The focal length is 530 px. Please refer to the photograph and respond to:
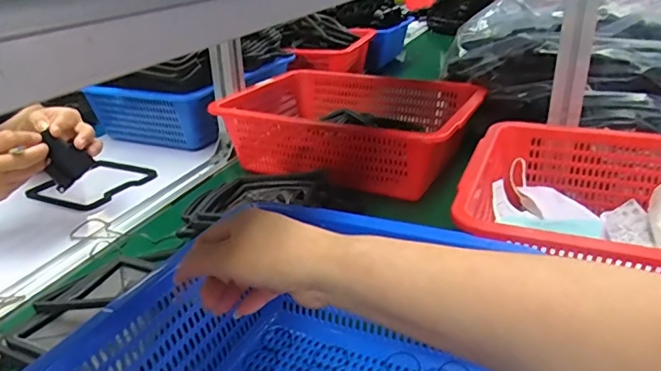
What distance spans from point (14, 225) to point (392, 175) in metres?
0.532

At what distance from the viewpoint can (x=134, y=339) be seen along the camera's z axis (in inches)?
17.51

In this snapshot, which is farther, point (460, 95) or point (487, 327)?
point (460, 95)

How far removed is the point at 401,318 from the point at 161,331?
25.3 centimetres

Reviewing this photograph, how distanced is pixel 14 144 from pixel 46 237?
14.0 centimetres

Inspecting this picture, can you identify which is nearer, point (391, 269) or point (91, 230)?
point (391, 269)

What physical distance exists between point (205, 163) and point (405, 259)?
656 millimetres

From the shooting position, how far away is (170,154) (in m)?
0.936

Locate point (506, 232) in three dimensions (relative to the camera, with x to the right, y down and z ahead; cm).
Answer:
(15.1, 4.0, 45.3)

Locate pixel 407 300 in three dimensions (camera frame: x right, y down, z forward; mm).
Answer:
(44, 66, 299)

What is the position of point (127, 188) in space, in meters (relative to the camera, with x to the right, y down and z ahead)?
(-0.314, 0.005, 0.812)

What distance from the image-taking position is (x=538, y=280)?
0.897 feet

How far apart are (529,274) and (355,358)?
0.250 m

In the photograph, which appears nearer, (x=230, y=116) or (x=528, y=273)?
(x=528, y=273)

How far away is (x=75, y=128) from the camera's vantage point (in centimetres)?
70.2

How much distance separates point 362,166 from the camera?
758mm

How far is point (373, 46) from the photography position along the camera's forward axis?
1349 mm

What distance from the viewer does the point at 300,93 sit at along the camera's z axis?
1.019 metres

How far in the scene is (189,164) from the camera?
0.889 metres

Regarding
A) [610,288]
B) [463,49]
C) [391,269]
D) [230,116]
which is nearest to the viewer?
[610,288]

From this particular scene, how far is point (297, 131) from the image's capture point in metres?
0.773

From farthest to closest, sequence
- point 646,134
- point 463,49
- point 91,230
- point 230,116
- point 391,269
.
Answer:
point 463,49 → point 230,116 → point 91,230 → point 646,134 → point 391,269

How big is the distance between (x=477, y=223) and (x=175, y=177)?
546 millimetres
